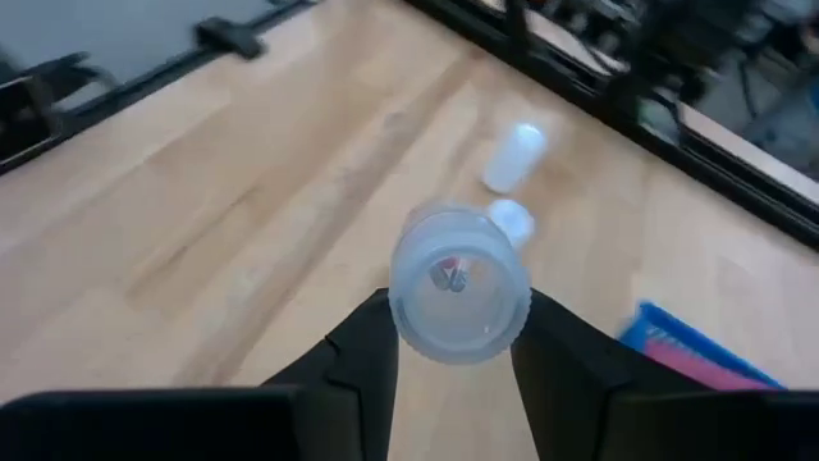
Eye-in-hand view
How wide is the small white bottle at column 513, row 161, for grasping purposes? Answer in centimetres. 3.3 centimeters.
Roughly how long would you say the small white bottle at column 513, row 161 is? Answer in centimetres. 6.4 centimeters.
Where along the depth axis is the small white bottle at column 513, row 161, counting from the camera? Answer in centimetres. 36.0 centimeters.
